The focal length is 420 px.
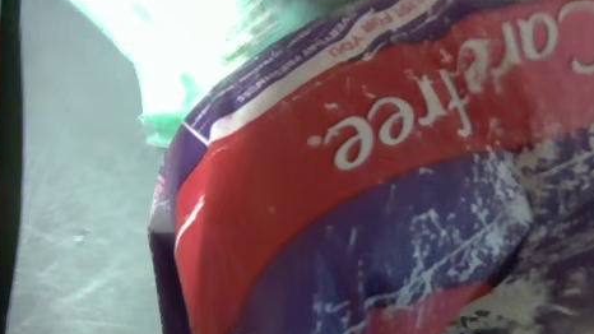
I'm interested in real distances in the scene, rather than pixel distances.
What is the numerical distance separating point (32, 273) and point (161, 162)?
2.45 inches

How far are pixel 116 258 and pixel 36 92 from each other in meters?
0.07

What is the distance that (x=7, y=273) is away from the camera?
0.506 ft

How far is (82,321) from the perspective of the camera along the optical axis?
161mm

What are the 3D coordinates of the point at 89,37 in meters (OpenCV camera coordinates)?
(-0.072, -0.045, 0.150)

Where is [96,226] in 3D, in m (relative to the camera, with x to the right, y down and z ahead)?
(-0.075, 0.022, 0.158)

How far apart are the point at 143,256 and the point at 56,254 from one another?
0.03 meters

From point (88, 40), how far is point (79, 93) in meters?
0.02

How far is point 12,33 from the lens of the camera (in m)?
0.14

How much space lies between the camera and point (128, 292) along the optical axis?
0.16 m

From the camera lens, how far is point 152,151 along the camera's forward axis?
15.8 centimetres

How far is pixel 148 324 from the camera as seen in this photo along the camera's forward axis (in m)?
0.17

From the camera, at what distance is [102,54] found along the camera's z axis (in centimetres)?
15.1

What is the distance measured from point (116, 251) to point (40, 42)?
7.8cm

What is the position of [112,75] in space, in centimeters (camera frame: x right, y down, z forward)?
(-6.5, -3.2, 15.2)

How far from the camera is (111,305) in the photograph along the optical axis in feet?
0.53

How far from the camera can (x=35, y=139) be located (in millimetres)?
150

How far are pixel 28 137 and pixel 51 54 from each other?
0.03 m
